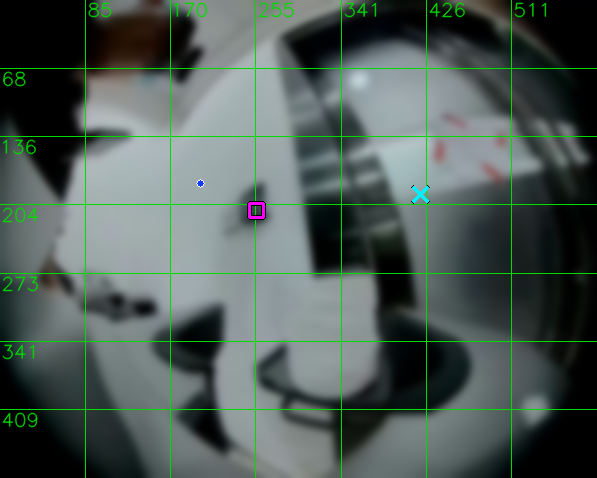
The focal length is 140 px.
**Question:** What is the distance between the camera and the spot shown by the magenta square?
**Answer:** 32.9 centimetres

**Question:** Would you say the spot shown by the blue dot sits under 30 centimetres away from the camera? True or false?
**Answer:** False

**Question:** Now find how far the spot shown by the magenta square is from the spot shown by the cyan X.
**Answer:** 45.1 centimetres

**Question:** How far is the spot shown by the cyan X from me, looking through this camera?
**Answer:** 31.9 centimetres

